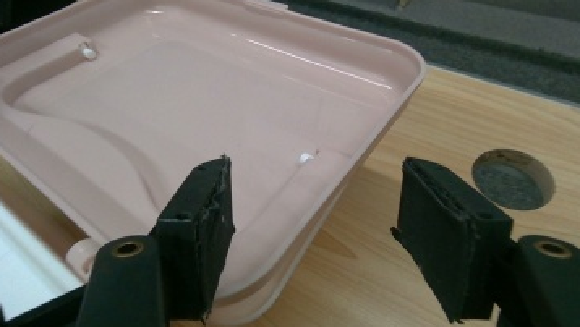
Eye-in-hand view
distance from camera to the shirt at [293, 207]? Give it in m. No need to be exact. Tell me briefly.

I can't find the shirt in this picture.

